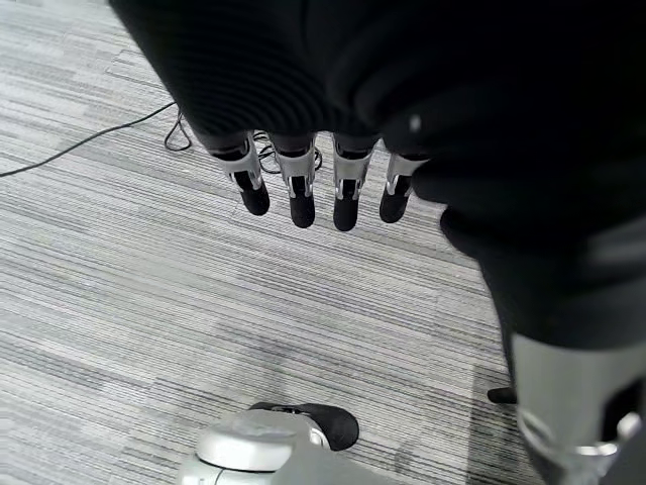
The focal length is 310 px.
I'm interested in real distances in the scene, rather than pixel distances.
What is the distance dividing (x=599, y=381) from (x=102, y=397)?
634 mm

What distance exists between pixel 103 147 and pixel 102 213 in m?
0.16

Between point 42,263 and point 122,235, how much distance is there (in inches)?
5.48

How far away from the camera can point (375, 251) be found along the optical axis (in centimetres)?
65.1

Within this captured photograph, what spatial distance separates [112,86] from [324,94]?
0.95m

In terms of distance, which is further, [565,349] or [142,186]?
[142,186]

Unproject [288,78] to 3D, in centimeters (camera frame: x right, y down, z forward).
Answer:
(-0.9, -3.7, 6.4)

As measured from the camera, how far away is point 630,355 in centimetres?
6.4

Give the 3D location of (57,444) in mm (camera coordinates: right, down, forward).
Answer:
(-414, 276, 474)

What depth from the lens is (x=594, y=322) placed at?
61 millimetres

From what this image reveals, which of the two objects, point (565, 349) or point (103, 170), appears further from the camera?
point (103, 170)

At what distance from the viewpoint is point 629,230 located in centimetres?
5.2

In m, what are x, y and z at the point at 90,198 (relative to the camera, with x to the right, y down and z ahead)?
(-0.478, -0.126, 0.631)

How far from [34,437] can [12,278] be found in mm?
277

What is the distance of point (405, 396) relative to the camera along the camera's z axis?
55.5cm

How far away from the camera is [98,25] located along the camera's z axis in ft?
2.70

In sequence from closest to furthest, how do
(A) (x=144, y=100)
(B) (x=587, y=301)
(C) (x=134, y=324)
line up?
(B) (x=587, y=301)
(C) (x=134, y=324)
(A) (x=144, y=100)

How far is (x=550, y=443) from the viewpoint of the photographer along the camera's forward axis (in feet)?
0.27

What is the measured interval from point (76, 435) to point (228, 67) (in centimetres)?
63.4

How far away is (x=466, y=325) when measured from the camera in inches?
24.24

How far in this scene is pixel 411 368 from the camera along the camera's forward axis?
0.57 meters

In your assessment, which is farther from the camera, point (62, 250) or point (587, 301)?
point (62, 250)

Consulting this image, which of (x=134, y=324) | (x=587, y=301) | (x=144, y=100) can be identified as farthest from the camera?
(x=144, y=100)
